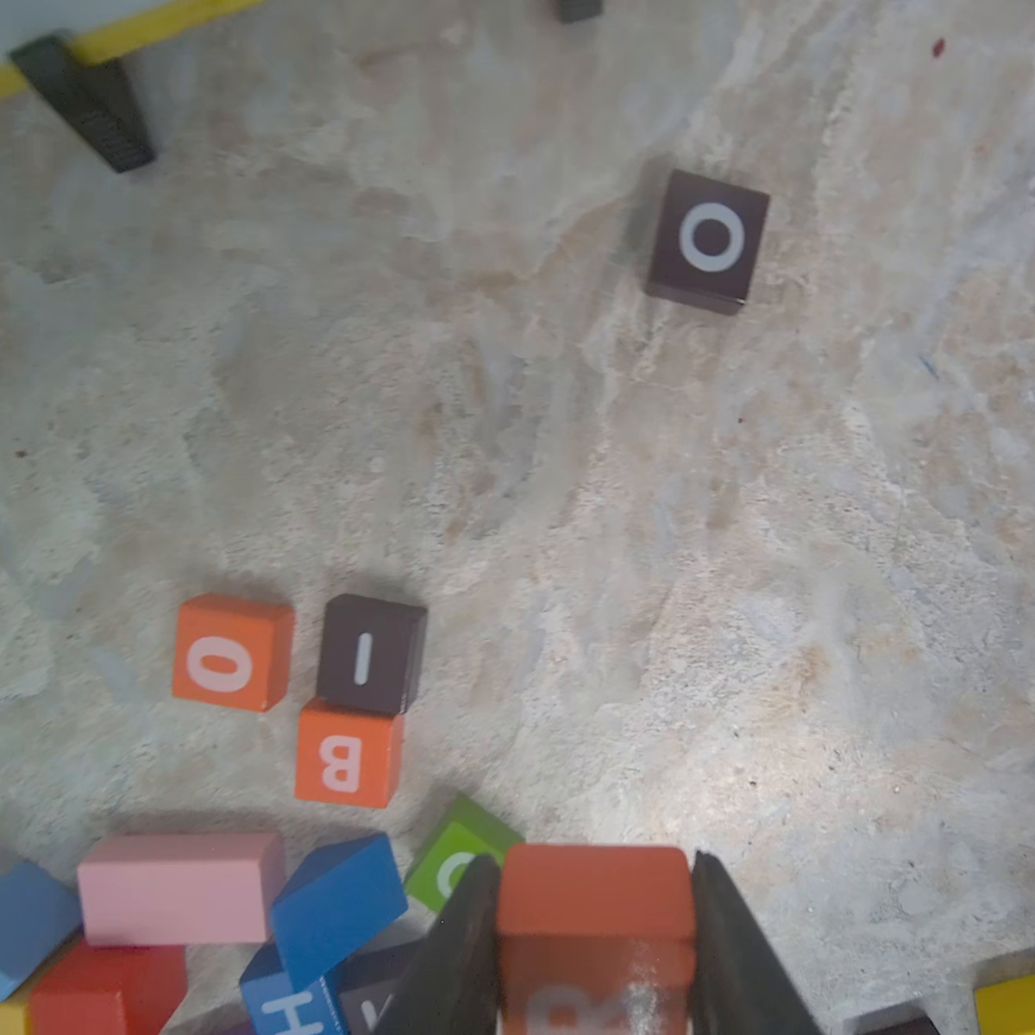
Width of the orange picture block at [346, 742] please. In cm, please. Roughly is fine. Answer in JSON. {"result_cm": 3}
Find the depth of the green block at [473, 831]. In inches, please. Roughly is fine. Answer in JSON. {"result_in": 7}
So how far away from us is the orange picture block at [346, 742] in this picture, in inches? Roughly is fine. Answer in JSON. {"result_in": 7}
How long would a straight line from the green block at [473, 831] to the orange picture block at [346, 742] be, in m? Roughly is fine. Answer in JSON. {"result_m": 0.05}
